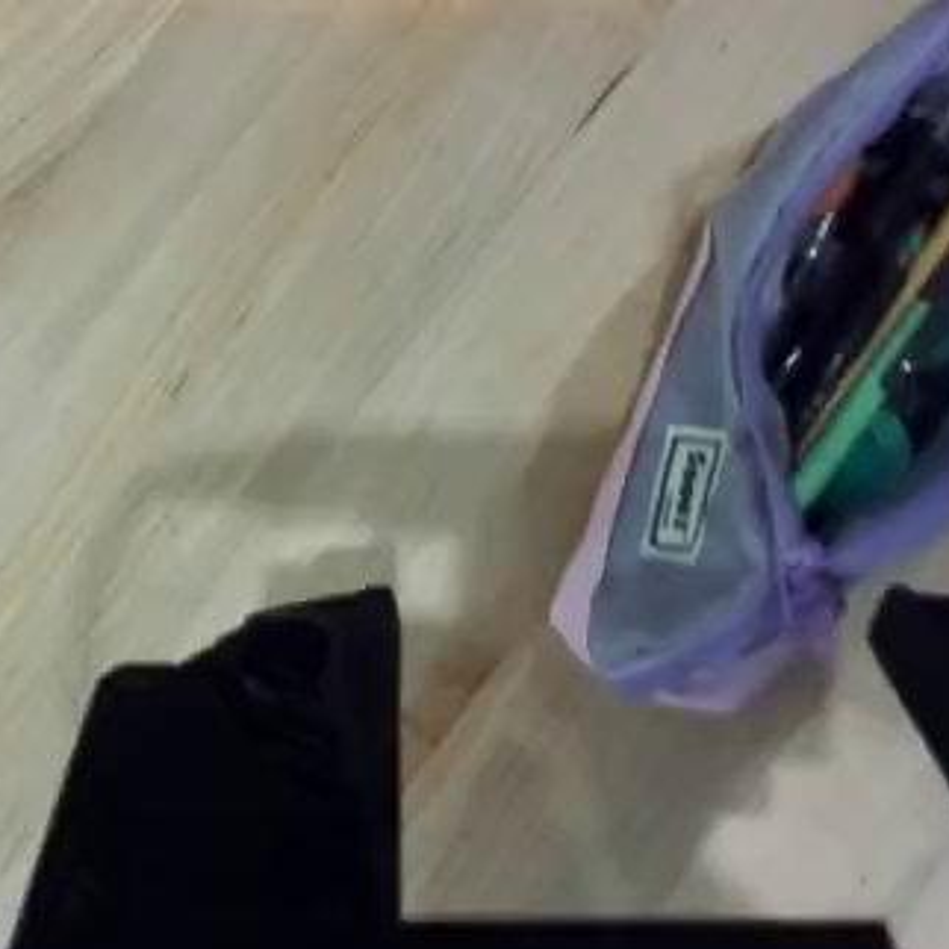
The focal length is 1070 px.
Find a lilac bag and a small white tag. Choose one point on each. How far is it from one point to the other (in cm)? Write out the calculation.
Lilac bag: pixel (705, 585), depth ~ 29.1 cm
Small white tag: pixel (691, 443), depth ~ 30.7 cm
Gap across the image ~ 4.0 cm
Depth gap = 30.7 - 29.1 = 1.6 cm
Distance = sqrt(gap across the image**2 + depth gap**2) = sqrt(4.0**2 + 1.6**2) = 4.3 cm
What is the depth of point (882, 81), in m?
0.275
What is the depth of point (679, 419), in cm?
31.5
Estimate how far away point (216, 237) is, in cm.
37.3
